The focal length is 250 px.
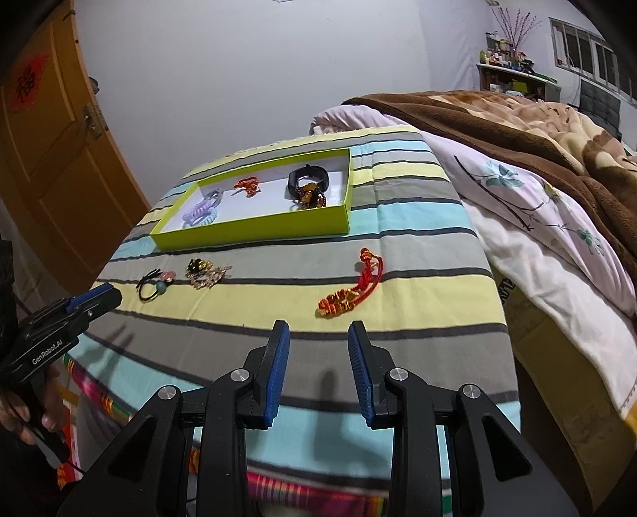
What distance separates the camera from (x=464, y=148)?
1.322 ft

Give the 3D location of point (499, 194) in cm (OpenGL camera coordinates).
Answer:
(32.0, 12.8, -32.8)

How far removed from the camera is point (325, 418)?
5.09 inches

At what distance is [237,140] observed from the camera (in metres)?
1.23

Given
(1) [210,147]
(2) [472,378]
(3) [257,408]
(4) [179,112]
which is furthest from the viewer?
(1) [210,147]

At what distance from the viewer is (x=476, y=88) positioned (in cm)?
140.6

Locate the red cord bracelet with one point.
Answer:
(352, 292)

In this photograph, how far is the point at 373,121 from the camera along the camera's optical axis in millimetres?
561

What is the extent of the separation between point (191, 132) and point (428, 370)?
58.75 inches

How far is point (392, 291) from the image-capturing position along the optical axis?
0.18 m

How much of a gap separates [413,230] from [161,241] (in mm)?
323

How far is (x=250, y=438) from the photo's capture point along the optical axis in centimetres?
12.5

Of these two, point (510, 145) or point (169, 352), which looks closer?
point (169, 352)

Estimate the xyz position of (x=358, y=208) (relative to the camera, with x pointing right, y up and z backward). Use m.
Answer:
(0.046, 0.065, -0.266)

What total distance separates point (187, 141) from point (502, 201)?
4.802 feet

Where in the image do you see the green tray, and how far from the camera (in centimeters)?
(255, 231), 25.5 centimeters

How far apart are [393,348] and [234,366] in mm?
116

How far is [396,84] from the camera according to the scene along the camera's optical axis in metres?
1.27

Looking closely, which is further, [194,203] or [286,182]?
[194,203]
